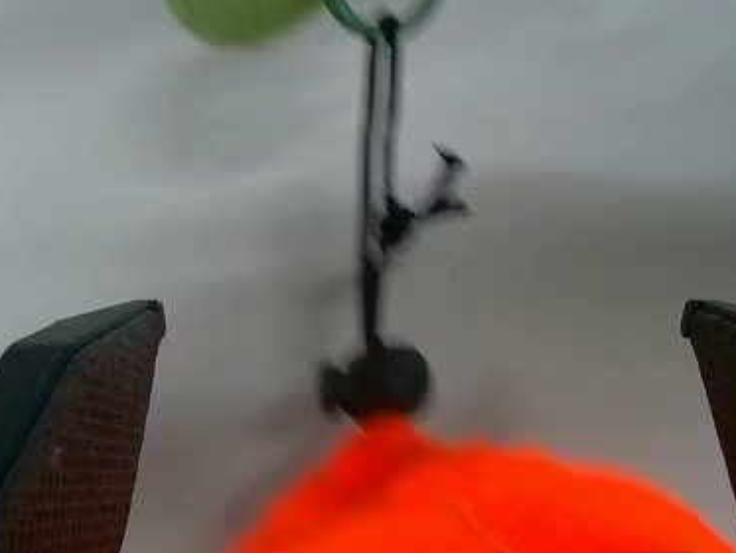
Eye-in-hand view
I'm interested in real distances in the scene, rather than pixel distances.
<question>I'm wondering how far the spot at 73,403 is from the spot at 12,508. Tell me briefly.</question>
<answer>It comes to 0.5 inches.</answer>
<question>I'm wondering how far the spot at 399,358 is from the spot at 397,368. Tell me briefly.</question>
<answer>It comes to 0.1 inches.</answer>
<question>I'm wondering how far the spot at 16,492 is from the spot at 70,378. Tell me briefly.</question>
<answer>It comes to 0.5 inches.</answer>
